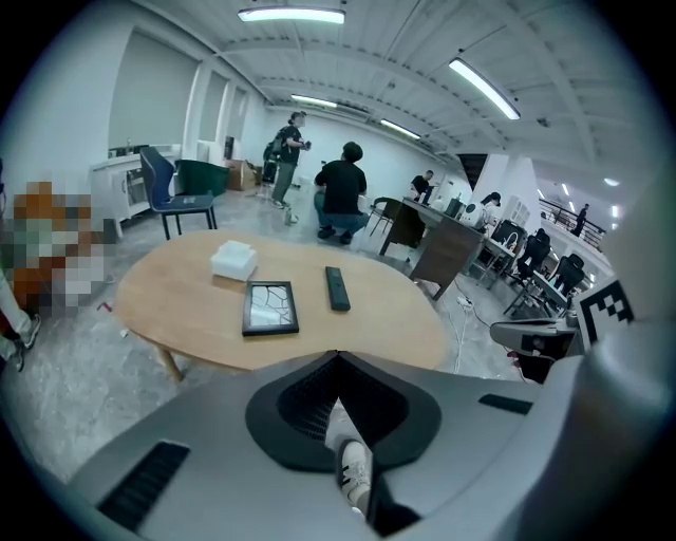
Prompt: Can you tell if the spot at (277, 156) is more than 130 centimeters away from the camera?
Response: Yes.

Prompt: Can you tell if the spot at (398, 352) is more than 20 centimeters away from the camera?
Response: Yes.

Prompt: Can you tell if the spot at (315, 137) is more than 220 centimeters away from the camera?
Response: Yes.

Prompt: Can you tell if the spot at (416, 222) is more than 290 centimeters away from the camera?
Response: No.

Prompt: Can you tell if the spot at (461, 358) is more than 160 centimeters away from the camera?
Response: No.

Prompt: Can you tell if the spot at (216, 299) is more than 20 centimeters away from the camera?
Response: Yes.

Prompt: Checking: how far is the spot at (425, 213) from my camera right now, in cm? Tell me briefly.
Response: The camera is 118.6 centimeters from the spot at (425, 213).

